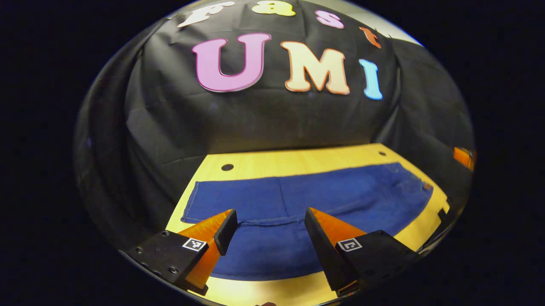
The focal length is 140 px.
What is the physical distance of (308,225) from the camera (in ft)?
0.423

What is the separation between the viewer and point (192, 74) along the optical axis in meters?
0.427

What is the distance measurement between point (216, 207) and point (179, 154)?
1.588 ft

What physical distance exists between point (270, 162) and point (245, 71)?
479mm

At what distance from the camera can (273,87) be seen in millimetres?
525

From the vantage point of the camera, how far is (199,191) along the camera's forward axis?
0.405 meters

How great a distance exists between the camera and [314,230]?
10.6 centimetres

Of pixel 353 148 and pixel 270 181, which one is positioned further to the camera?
pixel 353 148

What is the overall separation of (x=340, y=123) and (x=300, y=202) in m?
0.553

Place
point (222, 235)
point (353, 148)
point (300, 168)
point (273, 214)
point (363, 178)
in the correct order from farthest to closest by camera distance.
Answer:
point (353, 148) > point (300, 168) > point (363, 178) > point (273, 214) > point (222, 235)

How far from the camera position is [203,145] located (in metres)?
0.633

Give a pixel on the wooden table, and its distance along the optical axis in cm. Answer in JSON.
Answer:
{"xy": [297, 154], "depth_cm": 69.1}

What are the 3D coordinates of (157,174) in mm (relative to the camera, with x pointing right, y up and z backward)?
(-685, -126, -588)

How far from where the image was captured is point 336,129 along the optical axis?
2.247 feet

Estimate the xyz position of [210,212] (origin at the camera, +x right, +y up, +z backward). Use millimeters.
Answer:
(-171, -179, -320)

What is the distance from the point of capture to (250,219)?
30.3cm

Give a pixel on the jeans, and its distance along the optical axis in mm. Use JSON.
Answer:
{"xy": [297, 200], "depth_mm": 370}

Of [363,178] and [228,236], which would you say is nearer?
[228,236]

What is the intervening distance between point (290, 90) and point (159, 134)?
70.6 cm
